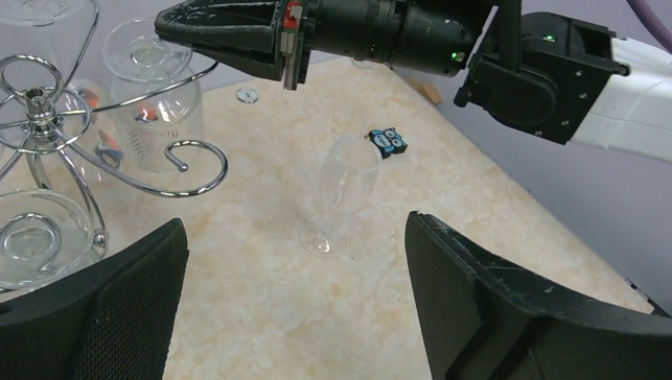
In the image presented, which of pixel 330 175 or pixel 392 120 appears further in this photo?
pixel 392 120

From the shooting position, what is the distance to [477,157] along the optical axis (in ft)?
2.841

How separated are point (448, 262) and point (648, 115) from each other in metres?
0.233

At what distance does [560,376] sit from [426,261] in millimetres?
63

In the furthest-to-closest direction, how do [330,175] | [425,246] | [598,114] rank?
1. [330,175]
2. [598,114]
3. [425,246]

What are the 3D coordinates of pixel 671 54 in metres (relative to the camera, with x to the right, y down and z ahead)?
(0.210, -0.085, 0.293)

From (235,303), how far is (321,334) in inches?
4.46

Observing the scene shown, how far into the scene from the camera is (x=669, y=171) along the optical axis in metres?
0.714

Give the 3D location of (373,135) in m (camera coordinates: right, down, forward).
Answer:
(0.065, -0.098, 0.803)

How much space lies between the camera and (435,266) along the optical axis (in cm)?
12.1

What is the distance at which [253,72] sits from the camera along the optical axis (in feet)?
1.014

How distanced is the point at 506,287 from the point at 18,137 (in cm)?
28.3

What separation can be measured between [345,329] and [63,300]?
53.0 cm

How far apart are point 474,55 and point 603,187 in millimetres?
629

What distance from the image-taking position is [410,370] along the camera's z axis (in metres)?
0.572

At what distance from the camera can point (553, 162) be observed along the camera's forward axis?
0.853m

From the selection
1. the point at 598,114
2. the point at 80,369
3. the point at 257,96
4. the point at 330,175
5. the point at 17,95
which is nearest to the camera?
the point at 80,369

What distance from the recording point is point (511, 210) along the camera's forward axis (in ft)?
2.618

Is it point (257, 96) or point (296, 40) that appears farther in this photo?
point (257, 96)

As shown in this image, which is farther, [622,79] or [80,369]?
[622,79]

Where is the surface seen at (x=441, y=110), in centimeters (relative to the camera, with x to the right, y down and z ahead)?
(23.1, -17.7, 101.0)

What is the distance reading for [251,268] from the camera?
0.599 metres

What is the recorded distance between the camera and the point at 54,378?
6.6 centimetres
